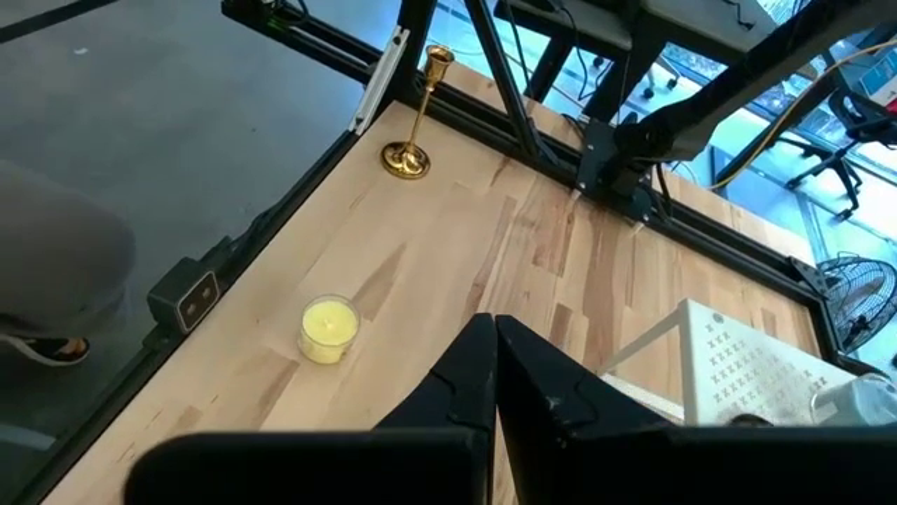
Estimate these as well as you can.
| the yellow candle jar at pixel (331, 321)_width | 48mm. |
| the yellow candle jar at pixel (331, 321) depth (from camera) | 400mm. |
